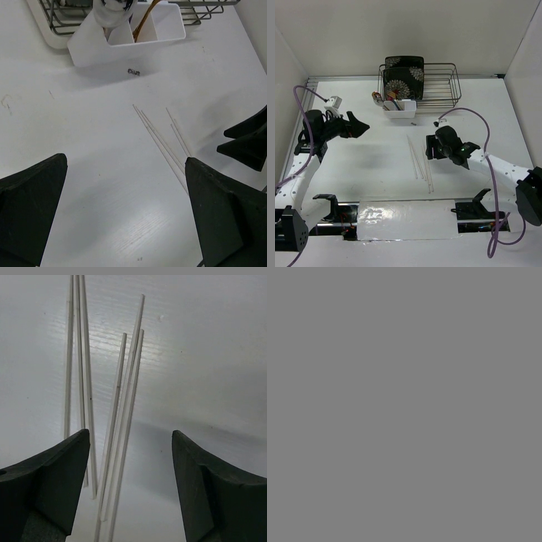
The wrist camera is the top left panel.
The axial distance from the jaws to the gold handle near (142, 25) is 225 millimeters.
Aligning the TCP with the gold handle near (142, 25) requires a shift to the right.
